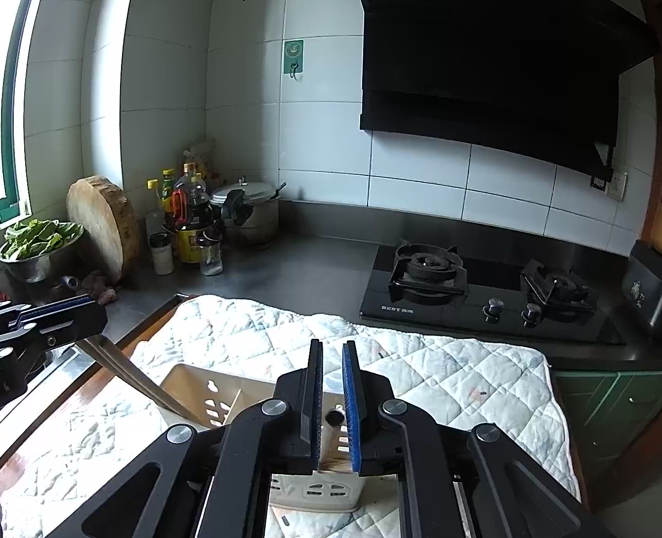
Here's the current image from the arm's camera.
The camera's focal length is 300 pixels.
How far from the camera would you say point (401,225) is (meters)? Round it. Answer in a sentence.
Point (401,225) has a depth from the camera of 0.99 meters.
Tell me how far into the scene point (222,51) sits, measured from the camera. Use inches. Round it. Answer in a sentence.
Point (222,51) sits 35 inches from the camera.
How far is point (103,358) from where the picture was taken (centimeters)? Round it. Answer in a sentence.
Point (103,358) is at a depth of 17 centimeters.
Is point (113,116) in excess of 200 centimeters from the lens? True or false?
false
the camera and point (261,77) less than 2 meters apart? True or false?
true
